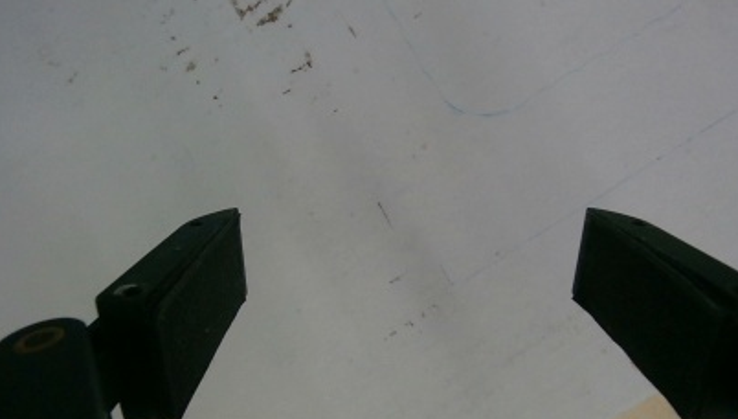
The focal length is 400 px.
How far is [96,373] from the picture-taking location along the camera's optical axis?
5.4 cm

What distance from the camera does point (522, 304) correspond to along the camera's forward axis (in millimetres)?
236

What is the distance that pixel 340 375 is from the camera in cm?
23.6

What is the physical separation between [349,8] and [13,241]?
0.237 metres

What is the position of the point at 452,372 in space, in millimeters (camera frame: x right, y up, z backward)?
(50, -96, -236)

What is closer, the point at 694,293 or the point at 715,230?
the point at 694,293

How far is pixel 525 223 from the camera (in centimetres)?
23.4

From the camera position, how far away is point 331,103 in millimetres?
231

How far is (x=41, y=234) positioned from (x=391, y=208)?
8.02 inches

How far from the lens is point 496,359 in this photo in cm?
23.6

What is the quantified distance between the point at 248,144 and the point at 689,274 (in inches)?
8.31

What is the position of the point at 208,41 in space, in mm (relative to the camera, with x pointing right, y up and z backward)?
(-93, 97, -229)

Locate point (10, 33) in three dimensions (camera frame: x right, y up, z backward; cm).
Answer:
(-20.4, 10.0, -22.7)

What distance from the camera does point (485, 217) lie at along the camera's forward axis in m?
0.234

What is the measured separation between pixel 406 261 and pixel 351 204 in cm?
4.6

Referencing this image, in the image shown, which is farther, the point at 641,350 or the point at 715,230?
the point at 715,230

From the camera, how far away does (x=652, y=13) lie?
23.1 centimetres

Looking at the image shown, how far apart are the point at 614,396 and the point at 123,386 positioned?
26.8 cm

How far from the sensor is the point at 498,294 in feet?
0.772

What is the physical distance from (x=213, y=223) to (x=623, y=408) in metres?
0.268
